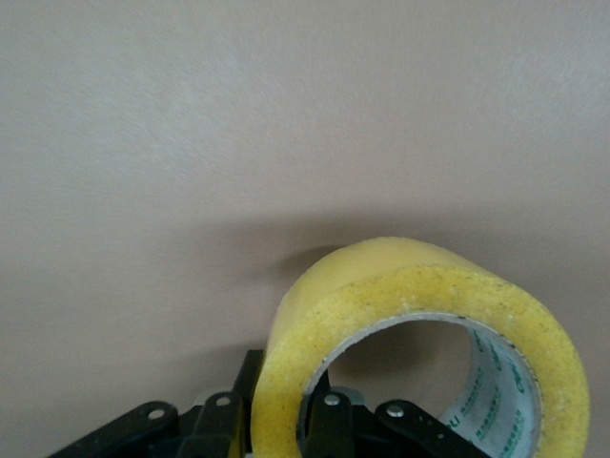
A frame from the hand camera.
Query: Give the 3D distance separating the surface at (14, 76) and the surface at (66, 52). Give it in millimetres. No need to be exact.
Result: That's roughly 23 mm.
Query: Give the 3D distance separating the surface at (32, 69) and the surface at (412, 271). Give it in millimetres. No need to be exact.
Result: That's roughly 169 mm.
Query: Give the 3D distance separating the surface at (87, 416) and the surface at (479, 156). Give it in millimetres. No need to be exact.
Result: That's roughly 224 mm.
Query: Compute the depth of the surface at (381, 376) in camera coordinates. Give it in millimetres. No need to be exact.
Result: Roughly 185 mm from the viewpoint.
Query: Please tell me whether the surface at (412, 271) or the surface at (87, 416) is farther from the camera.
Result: Looks like the surface at (87, 416).
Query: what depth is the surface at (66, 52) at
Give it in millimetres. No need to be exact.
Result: Estimated at 150 mm.
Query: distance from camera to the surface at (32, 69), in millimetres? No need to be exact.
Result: I'd say 150 mm.
